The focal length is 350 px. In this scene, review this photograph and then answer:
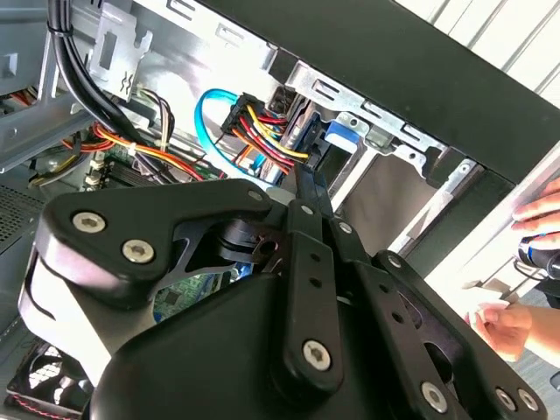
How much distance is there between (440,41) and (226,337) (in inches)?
5.40

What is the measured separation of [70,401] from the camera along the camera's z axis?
0.33m

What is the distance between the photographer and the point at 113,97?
29.1 centimetres

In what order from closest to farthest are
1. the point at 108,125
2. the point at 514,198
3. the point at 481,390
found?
the point at 481,390 → the point at 108,125 → the point at 514,198

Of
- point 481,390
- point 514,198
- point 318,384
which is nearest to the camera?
point 318,384

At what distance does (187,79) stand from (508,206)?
353mm

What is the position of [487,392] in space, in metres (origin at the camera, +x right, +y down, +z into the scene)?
(0.048, 0.042, 0.079)

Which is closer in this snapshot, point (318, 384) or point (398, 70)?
point (318, 384)

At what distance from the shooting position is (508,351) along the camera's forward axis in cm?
39.4

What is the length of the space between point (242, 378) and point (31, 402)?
37.0 centimetres

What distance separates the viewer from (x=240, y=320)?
0.07 m

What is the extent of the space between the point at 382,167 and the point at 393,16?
0.19m

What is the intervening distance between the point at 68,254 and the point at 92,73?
244 millimetres

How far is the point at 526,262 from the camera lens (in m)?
0.38

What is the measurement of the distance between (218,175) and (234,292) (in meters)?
0.28

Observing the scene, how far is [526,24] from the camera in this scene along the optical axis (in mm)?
286

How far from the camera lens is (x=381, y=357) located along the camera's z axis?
0.248ft

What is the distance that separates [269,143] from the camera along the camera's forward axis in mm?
180

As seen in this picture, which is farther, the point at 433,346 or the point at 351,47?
the point at 351,47

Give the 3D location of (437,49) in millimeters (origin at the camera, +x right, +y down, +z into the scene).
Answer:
(64, -64, 138)

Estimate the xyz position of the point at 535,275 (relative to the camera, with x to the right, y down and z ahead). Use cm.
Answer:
(30.1, 7.9, 40.1)

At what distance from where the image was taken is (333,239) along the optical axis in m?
0.12

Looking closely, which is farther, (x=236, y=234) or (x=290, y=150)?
(x=290, y=150)
